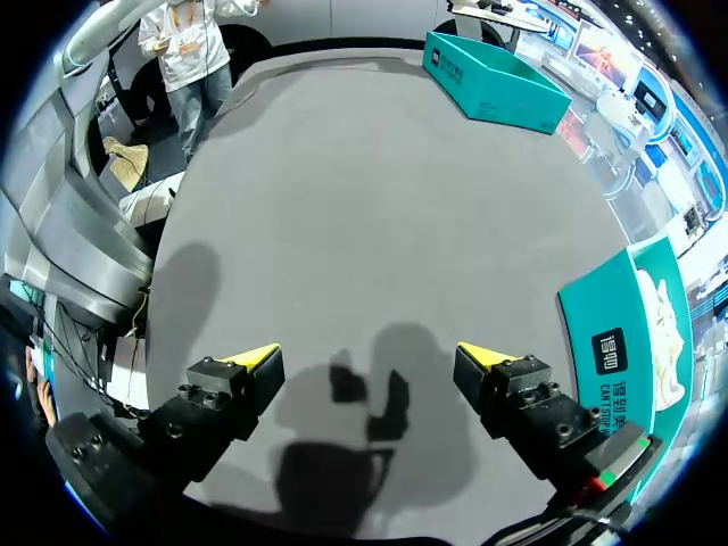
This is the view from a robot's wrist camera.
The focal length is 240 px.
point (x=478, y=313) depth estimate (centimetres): 26
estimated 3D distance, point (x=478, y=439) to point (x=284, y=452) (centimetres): 22
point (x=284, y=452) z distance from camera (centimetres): 19
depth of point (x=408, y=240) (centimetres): 30
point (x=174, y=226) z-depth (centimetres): 31
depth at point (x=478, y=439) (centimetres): 20
